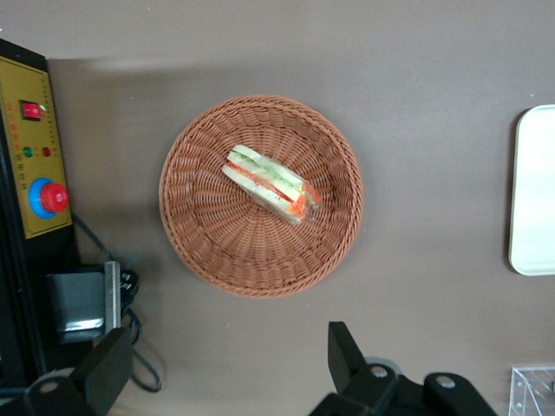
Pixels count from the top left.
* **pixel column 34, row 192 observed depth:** 45 cm.
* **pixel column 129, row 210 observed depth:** 55 cm.
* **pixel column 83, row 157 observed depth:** 53 cm.
